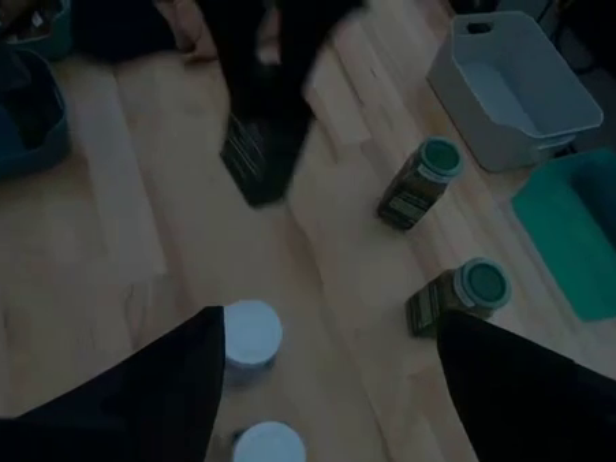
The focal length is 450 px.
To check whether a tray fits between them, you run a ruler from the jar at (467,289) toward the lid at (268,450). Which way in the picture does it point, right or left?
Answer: left
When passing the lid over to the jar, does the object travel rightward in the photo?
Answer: yes
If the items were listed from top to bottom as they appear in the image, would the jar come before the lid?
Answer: yes
